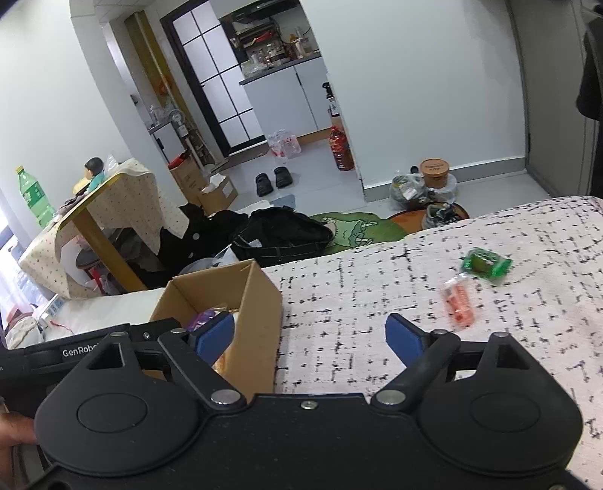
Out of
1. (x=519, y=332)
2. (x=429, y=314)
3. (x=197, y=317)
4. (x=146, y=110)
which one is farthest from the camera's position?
(x=146, y=110)

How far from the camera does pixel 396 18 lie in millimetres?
834

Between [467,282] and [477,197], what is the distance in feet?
3.45

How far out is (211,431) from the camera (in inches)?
1.76

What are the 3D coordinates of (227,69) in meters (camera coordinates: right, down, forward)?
(-0.863, -1.893, 2.453)

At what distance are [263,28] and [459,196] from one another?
7.843 feet

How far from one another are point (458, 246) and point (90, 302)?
95.3 cm

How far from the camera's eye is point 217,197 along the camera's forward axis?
185.6cm

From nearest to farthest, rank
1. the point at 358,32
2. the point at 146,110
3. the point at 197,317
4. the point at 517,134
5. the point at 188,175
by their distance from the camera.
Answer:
the point at 197,317 → the point at 358,32 → the point at 517,134 → the point at 188,175 → the point at 146,110

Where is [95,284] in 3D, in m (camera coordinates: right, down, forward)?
(-1.117, 0.186, 1.156)

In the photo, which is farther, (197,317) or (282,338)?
(197,317)

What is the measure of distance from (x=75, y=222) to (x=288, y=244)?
0.84m

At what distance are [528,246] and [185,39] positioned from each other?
339.4 cm

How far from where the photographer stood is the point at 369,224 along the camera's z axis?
1257 mm

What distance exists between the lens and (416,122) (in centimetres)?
114.4

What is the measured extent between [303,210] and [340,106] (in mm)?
611

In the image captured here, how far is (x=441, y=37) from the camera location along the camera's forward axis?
2.781ft

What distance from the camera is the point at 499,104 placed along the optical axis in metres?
0.98

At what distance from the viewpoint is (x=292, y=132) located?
2.23 m

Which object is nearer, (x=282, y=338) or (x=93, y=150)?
(x=282, y=338)

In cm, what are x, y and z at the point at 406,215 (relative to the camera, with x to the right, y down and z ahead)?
(43.3, -15.0, 120.6)

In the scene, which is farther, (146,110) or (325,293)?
(146,110)

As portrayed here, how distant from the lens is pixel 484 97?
979 mm
